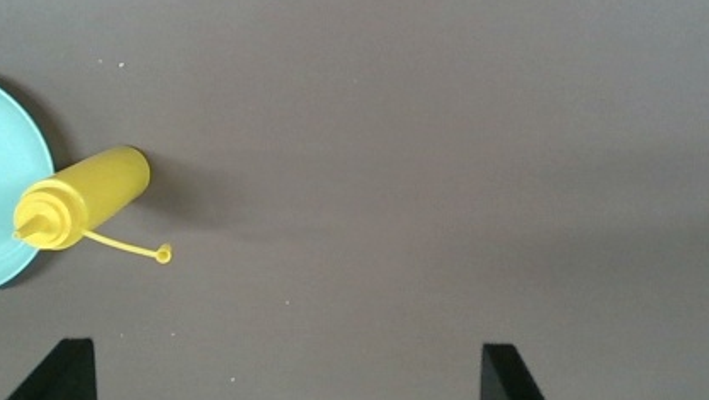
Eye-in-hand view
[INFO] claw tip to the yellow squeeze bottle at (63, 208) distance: 29.9 centimeters.
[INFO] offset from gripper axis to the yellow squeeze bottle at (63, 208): Left by 16.0 centimeters / down by 2.6 centimeters.
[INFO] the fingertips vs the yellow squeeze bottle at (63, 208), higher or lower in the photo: Lower.
